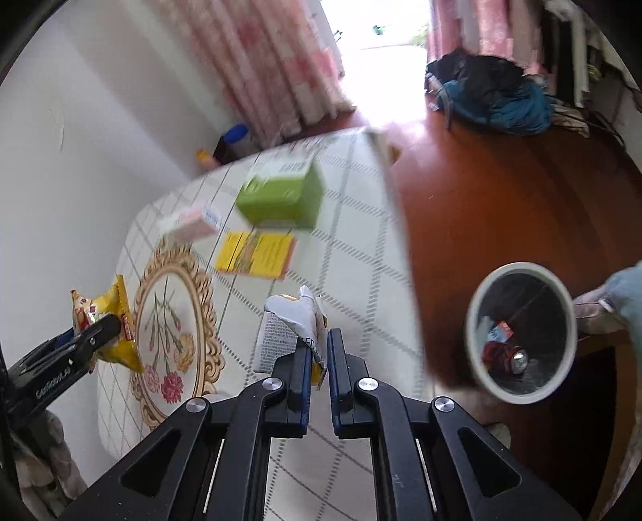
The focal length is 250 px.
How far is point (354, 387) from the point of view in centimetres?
7.6

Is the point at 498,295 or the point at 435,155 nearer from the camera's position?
the point at 498,295

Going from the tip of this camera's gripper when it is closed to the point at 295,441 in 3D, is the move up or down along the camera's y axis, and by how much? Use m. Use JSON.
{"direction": "down", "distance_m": 0.128}

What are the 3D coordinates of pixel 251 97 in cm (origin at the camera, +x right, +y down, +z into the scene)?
(-28.7, -74.3, 84.0)

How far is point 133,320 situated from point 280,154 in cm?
37.9

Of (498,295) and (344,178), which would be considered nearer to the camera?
(344,178)

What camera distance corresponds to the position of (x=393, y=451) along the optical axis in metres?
0.046

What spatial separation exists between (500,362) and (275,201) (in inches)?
21.70

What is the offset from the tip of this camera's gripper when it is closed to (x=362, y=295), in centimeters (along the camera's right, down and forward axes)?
(4.1, -1.4, 11.3)

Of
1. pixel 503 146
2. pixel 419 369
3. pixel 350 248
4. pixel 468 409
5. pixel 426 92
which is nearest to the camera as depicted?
pixel 419 369

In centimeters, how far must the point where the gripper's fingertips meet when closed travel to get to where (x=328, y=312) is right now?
11.4

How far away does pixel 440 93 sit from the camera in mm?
823

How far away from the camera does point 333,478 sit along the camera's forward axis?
174 mm

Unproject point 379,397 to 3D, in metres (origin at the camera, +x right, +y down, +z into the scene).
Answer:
(0.019, 0.039, 0.069)

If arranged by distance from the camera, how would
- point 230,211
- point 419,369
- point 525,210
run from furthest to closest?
point 525,210 > point 230,211 > point 419,369

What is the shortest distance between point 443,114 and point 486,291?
1036 mm

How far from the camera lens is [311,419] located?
20.5cm

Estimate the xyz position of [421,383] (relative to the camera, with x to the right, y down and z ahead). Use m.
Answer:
(0.094, 0.101, 0.197)

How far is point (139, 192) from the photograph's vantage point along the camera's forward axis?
69.5cm

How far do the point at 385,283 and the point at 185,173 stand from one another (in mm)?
1083

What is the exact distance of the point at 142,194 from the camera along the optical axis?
70.7 centimetres

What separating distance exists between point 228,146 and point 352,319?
113.8 centimetres

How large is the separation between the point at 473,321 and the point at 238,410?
38.7 centimetres

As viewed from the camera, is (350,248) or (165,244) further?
(165,244)

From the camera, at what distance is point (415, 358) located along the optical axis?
20.5 cm

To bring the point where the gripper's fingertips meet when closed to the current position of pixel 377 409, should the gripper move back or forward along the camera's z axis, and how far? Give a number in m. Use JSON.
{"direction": "back", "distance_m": 0.065}

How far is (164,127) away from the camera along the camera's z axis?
31.49 inches
